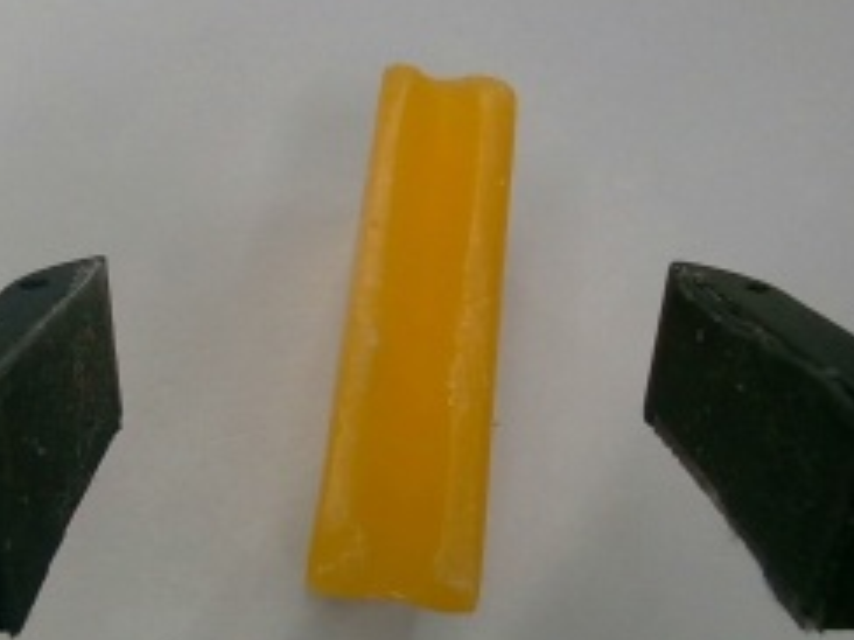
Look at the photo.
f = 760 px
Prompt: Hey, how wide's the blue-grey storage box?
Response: This image doesn't seem to have a blue-grey storage box in it.

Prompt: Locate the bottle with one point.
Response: This photo doesn't show any bottle.

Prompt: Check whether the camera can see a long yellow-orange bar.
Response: Yes.

